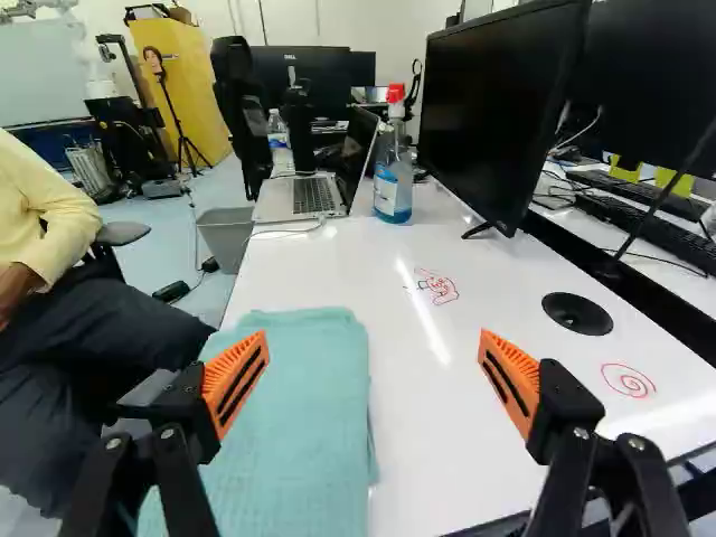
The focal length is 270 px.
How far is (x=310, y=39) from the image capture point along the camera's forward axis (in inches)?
147.74

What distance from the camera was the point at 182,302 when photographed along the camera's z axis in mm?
1557

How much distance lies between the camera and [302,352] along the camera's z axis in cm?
31.8

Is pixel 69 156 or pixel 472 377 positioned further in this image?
pixel 69 156

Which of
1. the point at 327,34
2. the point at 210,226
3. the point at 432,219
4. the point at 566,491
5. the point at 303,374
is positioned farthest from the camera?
the point at 327,34

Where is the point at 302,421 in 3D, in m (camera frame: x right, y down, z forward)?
(-0.062, 0.135, 0.253)

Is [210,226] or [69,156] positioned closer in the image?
[210,226]

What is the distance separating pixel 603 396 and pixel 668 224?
1.775ft

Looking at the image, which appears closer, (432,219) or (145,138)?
(432,219)

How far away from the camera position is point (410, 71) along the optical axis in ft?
13.290

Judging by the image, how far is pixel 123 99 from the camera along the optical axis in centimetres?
254.2

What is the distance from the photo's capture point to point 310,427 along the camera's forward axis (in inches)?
9.76

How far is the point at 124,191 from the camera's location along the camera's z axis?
3038 millimetres

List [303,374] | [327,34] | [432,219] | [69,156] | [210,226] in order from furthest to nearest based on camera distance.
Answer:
[327,34]
[69,156]
[210,226]
[432,219]
[303,374]

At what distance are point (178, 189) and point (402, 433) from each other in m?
3.669

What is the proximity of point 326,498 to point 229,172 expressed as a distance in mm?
4313

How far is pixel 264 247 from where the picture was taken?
0.525 meters

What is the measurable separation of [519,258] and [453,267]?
13.5 cm

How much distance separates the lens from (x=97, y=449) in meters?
0.096

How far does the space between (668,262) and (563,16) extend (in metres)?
0.455

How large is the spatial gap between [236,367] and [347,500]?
5.83 inches

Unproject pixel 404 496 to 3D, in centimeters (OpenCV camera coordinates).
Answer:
(2.9, 17.4, 21.2)

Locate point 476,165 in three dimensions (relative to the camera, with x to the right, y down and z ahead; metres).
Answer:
(0.227, -0.242, 0.563)
